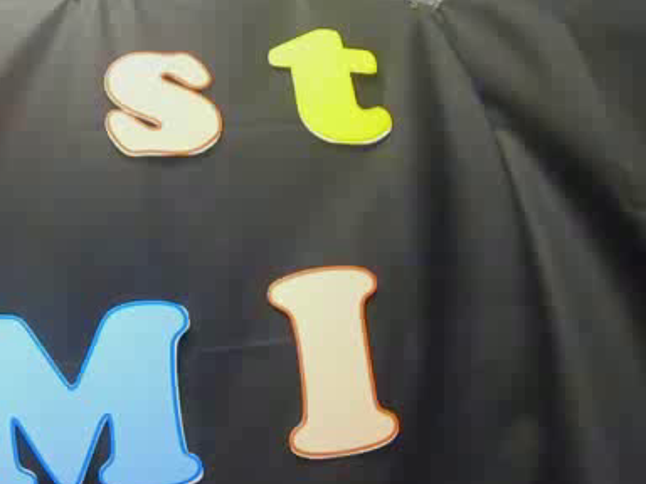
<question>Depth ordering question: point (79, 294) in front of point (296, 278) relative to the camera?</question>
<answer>yes</answer>
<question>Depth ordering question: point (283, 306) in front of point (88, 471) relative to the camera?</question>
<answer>no</answer>
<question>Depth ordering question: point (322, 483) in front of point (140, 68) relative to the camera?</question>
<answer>yes</answer>
